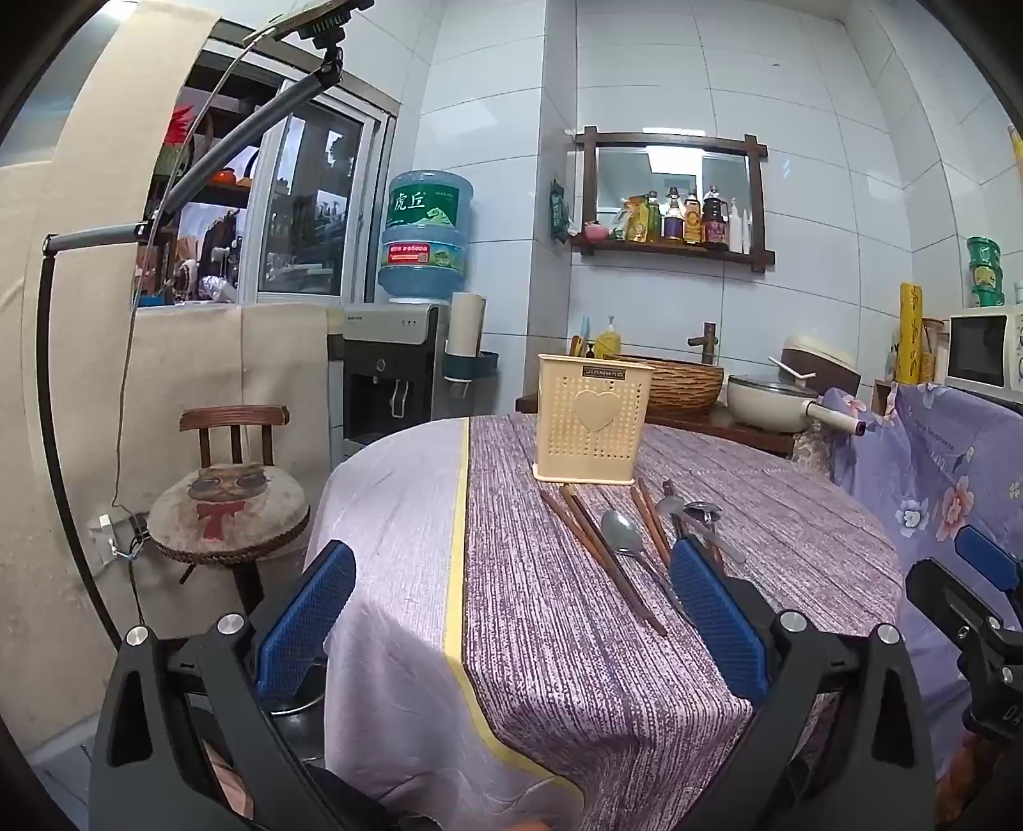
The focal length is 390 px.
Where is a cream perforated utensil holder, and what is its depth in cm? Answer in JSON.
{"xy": [591, 411], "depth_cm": 46.1}
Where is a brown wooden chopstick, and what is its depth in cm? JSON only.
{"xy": [609, 564], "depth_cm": 29.7}
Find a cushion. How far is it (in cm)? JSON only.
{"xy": [225, 512], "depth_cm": 49.2}
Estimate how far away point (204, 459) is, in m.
0.65
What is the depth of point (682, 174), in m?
1.15
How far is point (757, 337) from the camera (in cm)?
118.0
